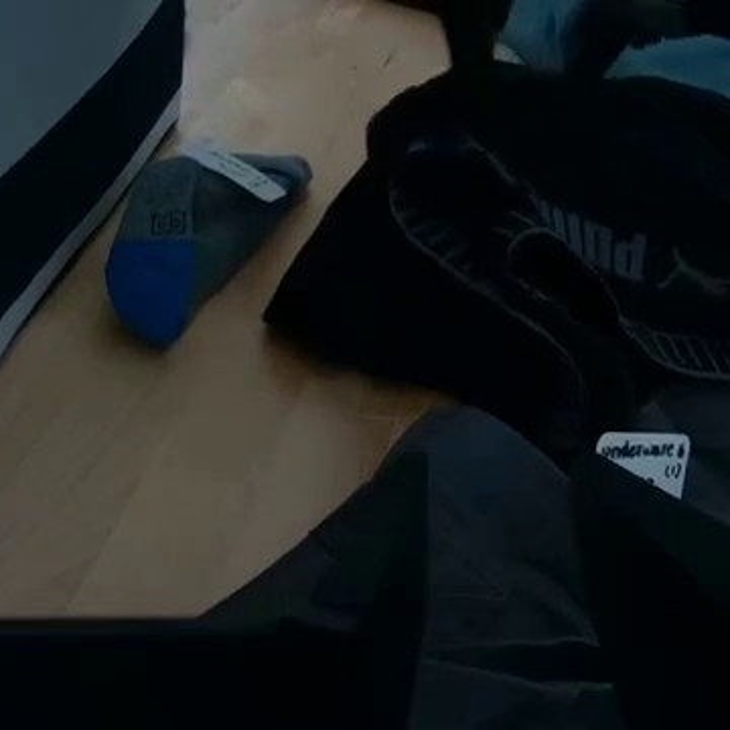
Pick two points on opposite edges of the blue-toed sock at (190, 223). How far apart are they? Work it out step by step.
Physical size ≈ 5.8 cm
Opposite edges: (138, 177), (239, 267)
Size in pixels = √((239 − 138)² + (267 − 177)²) = 135 px
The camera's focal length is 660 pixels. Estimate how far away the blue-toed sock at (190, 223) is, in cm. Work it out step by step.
Depth = focal length × physical size / size in pixels = 660 × 5.8 / 135 = 28.4 cm
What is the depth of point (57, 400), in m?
0.26
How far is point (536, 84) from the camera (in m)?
0.29
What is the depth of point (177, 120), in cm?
40.0
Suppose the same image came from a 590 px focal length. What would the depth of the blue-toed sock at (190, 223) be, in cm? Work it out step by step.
Depth = focal length × physical size / size in pixels = 590 × 5.8 / 135 = 25.3 cm
